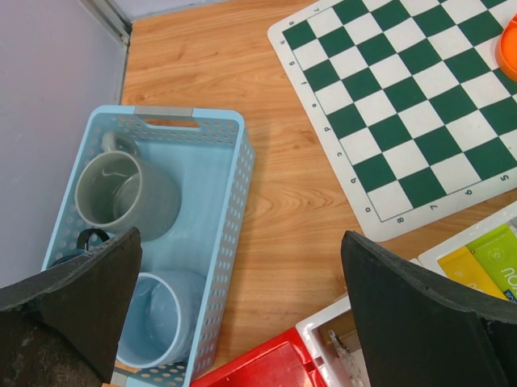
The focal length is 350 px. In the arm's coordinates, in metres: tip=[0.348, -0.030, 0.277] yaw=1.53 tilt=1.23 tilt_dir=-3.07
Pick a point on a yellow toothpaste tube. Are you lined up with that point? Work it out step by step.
Yellow toothpaste tube: at (498, 251)
Where the gripper would land if lowered vertically: (314, 285)
Offset right in the picture ≈ 0.174 m
Offset up in the picture ≈ 0.024 m
Picture right, in the arm's axes = (cos(yaw), sin(yaw)) = (cos(1.53), sin(1.53)) = (0.041, 0.999)
Picture up, in the arm's axes = (-sin(yaw), cos(yaw)) = (-0.999, 0.041)
Move = offset right * picture right + offset up * picture up = 0.174 * (0.041, 0.999) + 0.024 * (-0.999, 0.041) = (-0.017, 0.175) m
Target = tip + move = (0.348, -0.030) + (-0.017, 0.175) = (0.331, 0.145) m
Length of the move = sqrt((-0.017)^2 + 0.175^2) = 0.176 m
Lined up (within 0.02 m)? 0.176 >= 0.02, so no
